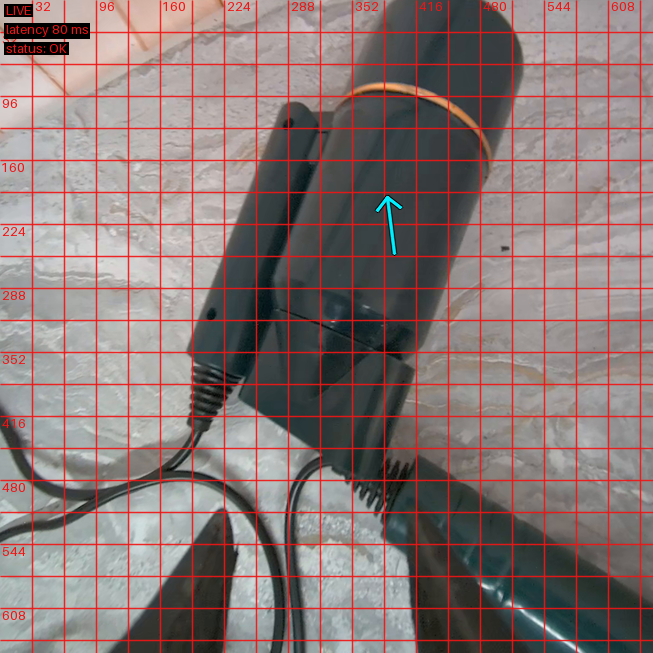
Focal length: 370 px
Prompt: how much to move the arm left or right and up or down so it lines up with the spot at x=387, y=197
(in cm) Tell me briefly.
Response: Approximately 2.1 cm to the right and 6.8 cm up.

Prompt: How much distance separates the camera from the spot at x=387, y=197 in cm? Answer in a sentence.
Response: That's 12.3 cm.

